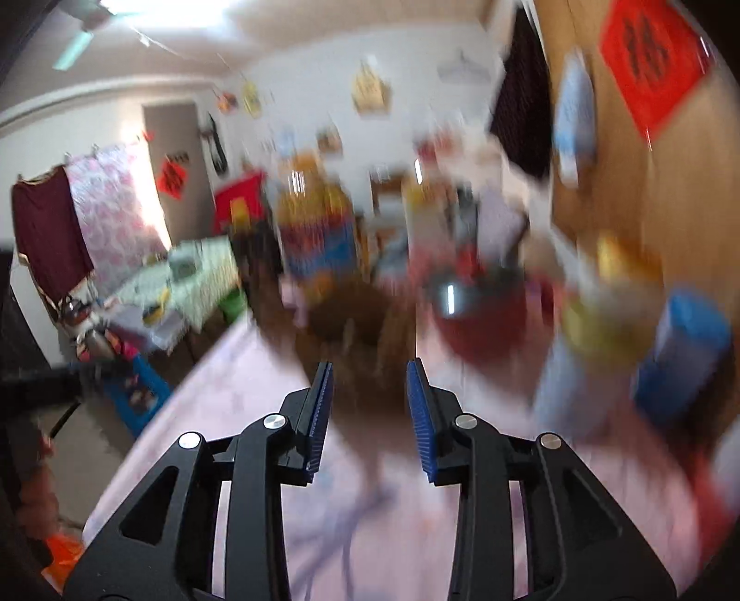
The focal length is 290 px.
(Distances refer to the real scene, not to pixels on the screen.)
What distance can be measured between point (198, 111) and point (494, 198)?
3181 mm

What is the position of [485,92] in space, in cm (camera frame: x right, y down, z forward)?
(94.6, -167.8, 175.8)

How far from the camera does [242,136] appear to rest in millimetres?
2441

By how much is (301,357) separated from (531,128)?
1154 mm

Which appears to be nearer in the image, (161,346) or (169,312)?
(161,346)

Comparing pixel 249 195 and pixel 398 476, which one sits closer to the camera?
pixel 398 476

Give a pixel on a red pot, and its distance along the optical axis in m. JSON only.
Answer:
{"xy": [481, 315], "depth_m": 0.366}

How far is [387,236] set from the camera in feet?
7.65

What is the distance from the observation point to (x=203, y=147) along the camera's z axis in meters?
2.48

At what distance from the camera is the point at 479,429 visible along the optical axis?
0.246 feet

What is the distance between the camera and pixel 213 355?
522 mm

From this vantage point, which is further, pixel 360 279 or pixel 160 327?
pixel 160 327

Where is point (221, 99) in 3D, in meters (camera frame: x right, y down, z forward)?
(-1.589, -2.095, 2.186)

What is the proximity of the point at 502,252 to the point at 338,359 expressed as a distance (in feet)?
2.64

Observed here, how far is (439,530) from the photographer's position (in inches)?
8.88

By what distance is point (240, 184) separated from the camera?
2575 mm

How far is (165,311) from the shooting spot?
128.7 centimetres

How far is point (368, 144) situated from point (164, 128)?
2082 millimetres
